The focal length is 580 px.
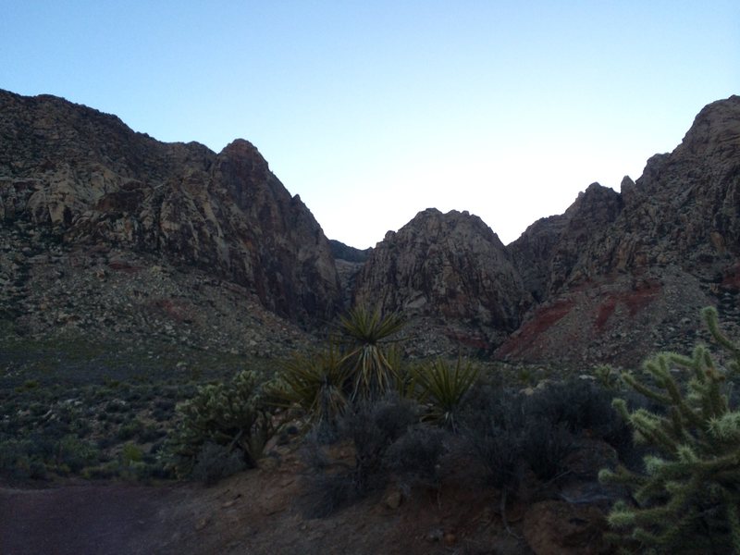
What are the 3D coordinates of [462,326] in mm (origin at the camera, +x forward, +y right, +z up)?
(58375, 9248, -4972)

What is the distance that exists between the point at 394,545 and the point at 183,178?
52.1 metres

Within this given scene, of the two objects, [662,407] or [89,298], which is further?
[89,298]

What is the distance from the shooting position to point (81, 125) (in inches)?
2373

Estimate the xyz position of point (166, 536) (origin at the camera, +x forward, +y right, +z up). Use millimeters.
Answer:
(8922, -3118, -3970)

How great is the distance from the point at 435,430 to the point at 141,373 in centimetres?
2325

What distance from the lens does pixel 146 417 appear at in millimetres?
19406

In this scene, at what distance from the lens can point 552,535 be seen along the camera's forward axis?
5.77m

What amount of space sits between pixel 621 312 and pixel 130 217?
38.4m

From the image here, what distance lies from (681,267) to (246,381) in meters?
40.6

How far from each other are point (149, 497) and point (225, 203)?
49.3m

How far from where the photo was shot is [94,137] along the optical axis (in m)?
60.1

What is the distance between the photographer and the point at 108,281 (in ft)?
132

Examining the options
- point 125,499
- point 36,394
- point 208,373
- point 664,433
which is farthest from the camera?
point 208,373

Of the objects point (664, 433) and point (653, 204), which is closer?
point (664, 433)

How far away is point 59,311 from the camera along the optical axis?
35031 mm

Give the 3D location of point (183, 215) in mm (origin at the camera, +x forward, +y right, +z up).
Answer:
(49281, -15810, 5218)

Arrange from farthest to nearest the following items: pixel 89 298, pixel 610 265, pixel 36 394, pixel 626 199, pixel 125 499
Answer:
pixel 626 199
pixel 610 265
pixel 89 298
pixel 36 394
pixel 125 499

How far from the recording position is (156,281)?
1662 inches

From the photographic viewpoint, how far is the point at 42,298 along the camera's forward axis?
1417 inches

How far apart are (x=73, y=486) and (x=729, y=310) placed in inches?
1544

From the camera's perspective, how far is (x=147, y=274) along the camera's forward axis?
42562mm

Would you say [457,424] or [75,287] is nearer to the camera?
[457,424]
